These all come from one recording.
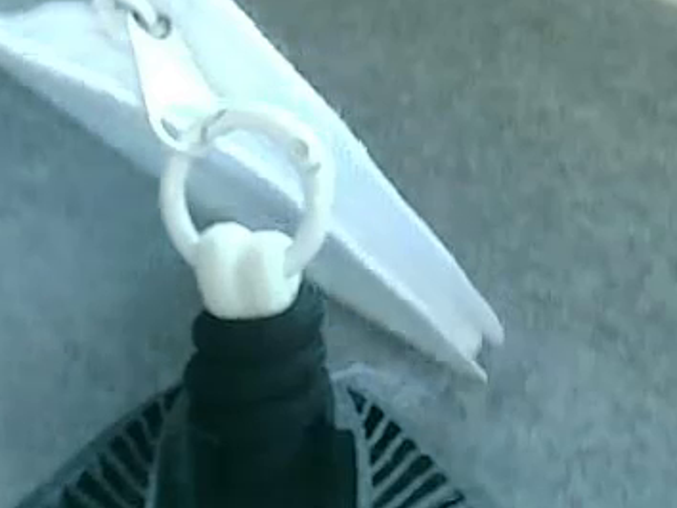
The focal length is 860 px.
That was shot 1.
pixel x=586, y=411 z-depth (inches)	10.8
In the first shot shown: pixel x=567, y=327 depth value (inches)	11.6
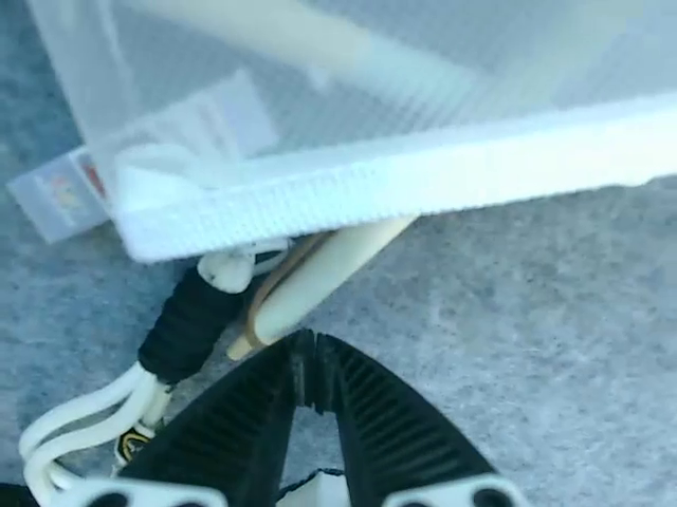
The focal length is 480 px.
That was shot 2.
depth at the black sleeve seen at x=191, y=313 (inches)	4.9
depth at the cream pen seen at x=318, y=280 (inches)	4.9
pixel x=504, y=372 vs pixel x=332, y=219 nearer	pixel x=332, y=219
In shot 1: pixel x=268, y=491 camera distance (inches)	4.5
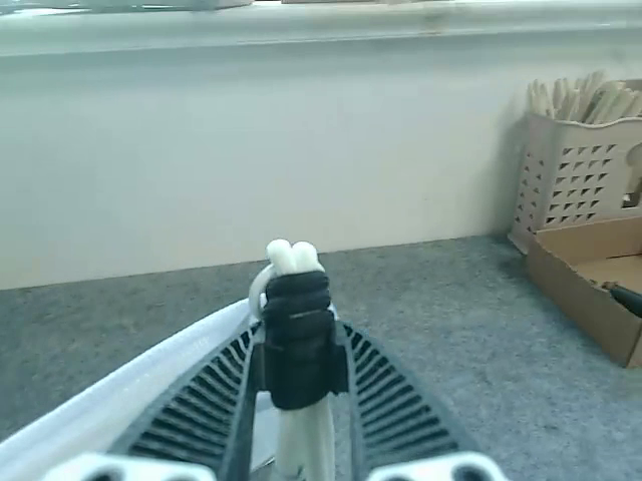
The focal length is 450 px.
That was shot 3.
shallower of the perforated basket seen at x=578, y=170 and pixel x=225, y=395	pixel x=225, y=395
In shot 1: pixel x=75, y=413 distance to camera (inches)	10.6
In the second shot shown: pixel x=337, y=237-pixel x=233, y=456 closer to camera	pixel x=233, y=456
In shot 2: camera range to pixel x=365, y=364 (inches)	4.3
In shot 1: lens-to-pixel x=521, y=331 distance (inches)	11.6
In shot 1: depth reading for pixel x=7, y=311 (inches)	11.5
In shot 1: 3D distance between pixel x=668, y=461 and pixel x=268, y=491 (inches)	7.4
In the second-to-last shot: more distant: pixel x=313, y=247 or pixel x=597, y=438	pixel x=597, y=438
